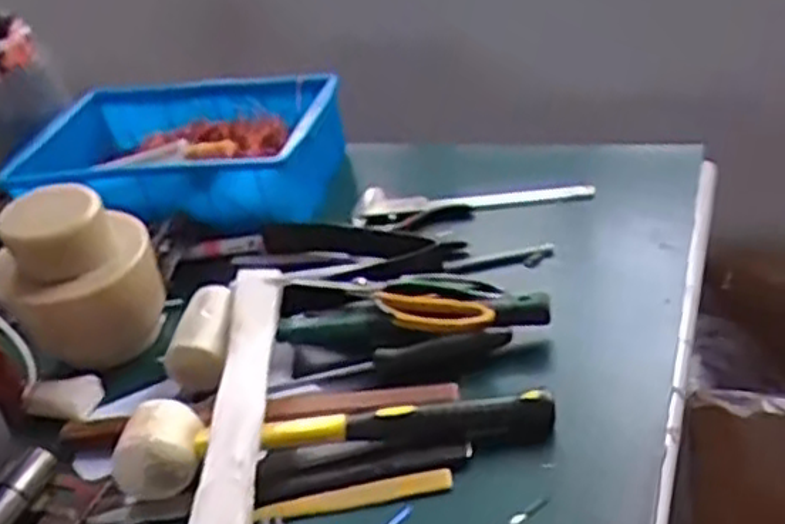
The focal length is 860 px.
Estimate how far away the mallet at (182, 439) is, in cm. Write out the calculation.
Edges: (112, 464), (547, 391)
Physical span ≈ 29.4 cm
Span in the image = √((547 − 112)² + (464 − 391)²) = 441 px
Depth = focal length × physical span ÷ span in the image = 860 × 29.4 ÷ 441 = 57.3 cm
